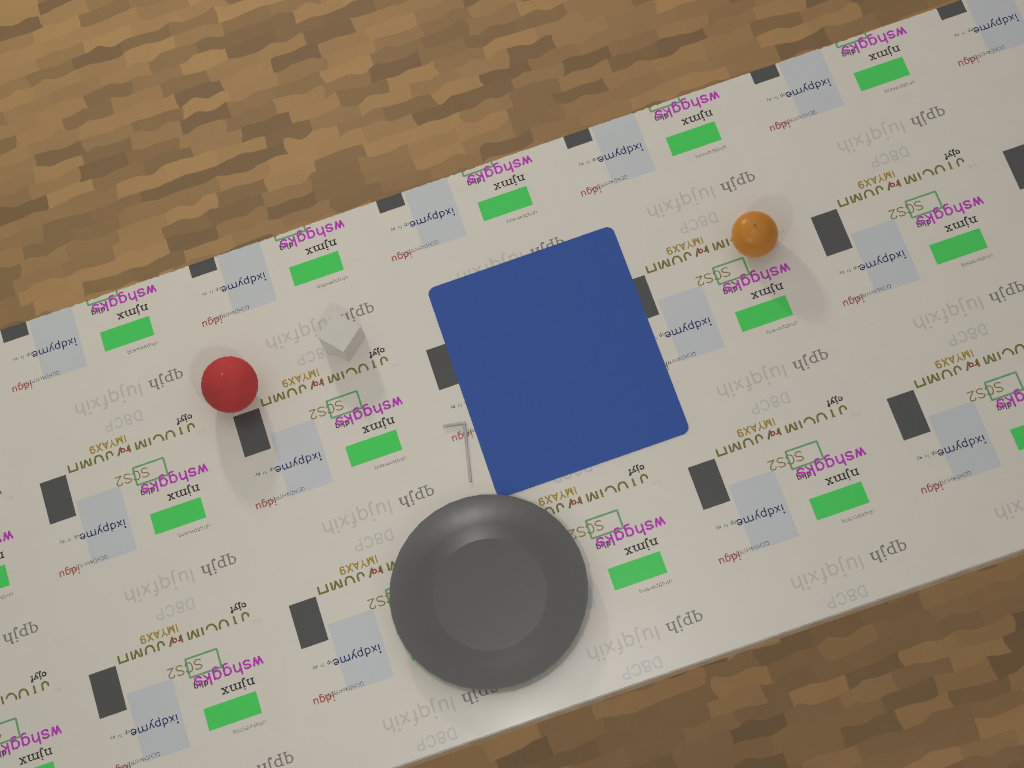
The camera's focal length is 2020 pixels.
From where the picture was taken, the block at (342,337) is about 9.2 ft away.
The real-world distance between the hex key at (466,445) and the spot at (138,277) is approximately 4.3 ft.
Measured from the camera, the spot at (138,277) is 12.7 ft away.
The camera is separated from the plate at (488,592) by 8.9 ft.
The distance between the camera and the spot at (421,558) comes out to 8.9 ft.
